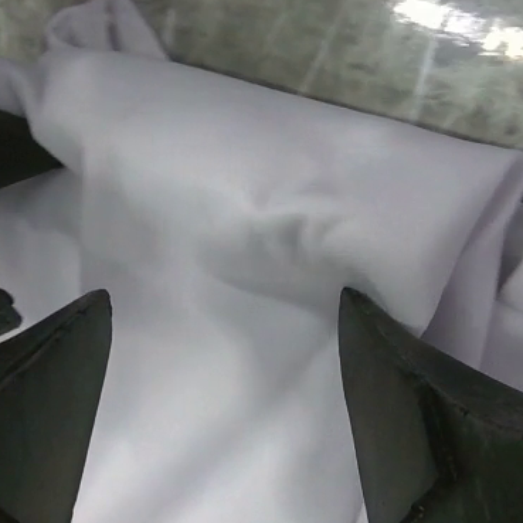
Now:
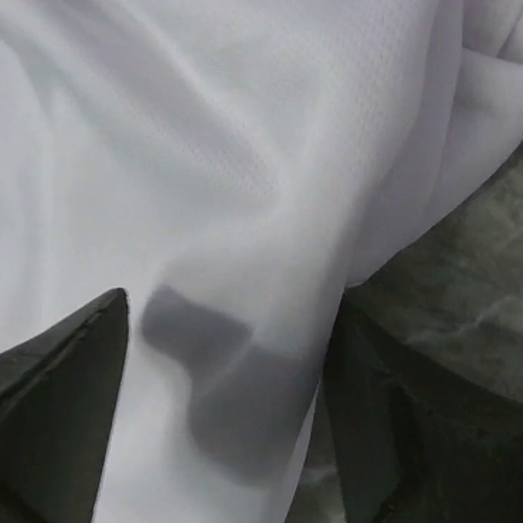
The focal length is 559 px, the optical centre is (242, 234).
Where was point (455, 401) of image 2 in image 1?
on the gripper
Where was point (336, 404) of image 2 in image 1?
on the gripper
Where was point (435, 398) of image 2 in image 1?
on the gripper
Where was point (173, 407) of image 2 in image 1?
out of view
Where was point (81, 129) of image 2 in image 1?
[235, 409]
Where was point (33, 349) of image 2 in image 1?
on the gripper
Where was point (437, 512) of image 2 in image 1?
on the gripper
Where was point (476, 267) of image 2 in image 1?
out of view
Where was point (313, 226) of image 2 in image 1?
out of view
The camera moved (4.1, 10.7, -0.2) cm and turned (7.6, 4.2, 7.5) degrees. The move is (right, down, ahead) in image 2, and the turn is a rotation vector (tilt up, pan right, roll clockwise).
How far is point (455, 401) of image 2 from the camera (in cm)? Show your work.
In image 1: it moves with the camera, so can't triangulate
Estimated depth ~ 7.5 cm
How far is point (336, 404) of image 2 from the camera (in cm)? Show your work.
In image 1: it moves with the camera, so can't triangulate
Estimated depth ~ 12.0 cm
